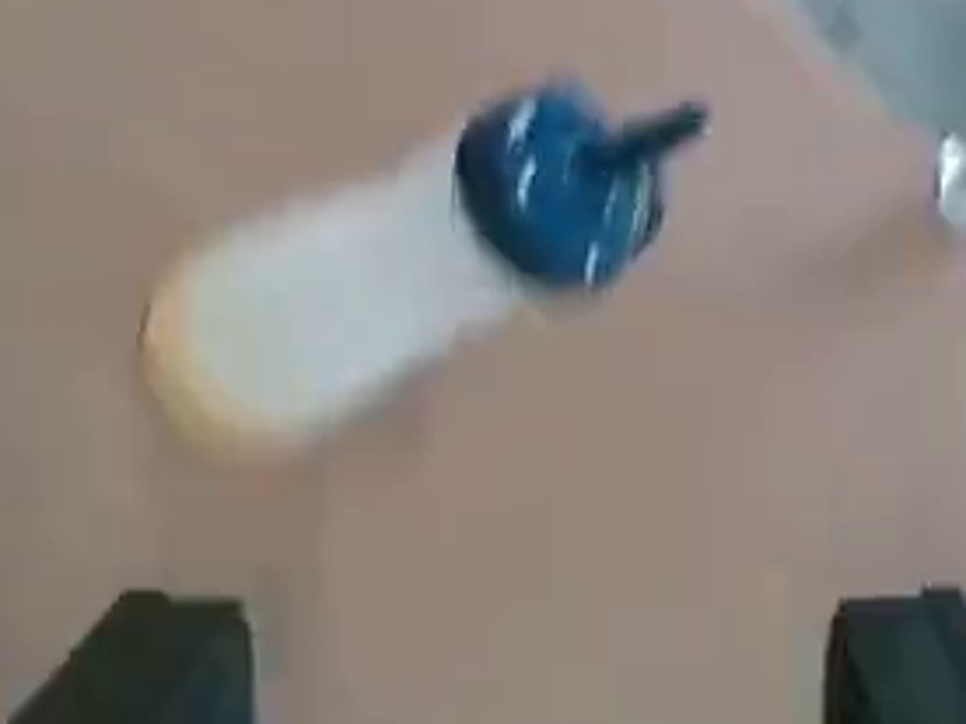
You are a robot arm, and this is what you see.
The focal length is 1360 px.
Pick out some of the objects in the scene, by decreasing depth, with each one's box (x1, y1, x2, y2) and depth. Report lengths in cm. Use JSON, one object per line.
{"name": "white bottle with blue cap", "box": [144, 84, 707, 455], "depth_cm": 39.4}
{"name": "teal object", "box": [455, 84, 707, 290], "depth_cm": 33.8}

